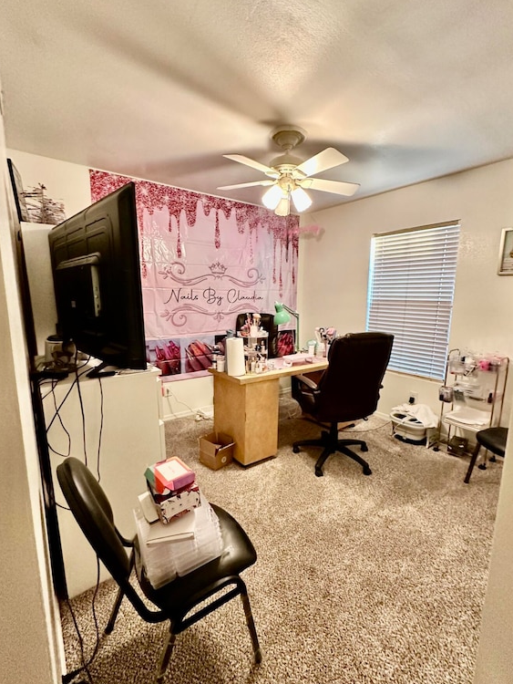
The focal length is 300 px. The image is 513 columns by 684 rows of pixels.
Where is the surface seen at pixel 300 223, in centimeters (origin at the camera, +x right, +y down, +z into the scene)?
(62, -164, 427)

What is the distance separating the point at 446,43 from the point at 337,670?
2.63 metres

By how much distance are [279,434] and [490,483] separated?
5.85ft

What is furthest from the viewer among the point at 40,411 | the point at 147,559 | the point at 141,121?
the point at 141,121

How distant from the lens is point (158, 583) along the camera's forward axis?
0.98 m

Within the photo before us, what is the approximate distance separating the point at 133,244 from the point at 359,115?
1.77 meters

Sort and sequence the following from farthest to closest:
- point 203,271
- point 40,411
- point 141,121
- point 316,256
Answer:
point 316,256, point 203,271, point 141,121, point 40,411

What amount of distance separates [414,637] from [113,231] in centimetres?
197

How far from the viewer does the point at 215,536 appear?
41.9 inches

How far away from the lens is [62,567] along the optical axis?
1369mm

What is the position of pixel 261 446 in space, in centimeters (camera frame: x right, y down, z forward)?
(4, 87, 251)

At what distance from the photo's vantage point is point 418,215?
3058 millimetres

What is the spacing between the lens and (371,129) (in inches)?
81.4

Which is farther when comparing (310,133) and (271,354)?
(271,354)

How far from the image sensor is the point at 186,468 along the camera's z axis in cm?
109

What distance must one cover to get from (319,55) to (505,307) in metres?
2.37

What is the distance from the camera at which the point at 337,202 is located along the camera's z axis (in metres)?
3.71

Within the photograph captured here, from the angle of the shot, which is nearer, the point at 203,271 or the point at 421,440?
the point at 421,440

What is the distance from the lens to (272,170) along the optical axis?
228 centimetres

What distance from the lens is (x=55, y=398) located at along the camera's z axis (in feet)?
4.21

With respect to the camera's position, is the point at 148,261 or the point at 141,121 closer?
the point at 141,121

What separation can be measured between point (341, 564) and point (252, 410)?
1148mm

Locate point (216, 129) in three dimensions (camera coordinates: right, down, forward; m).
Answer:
(-0.27, -1.43, 2.10)
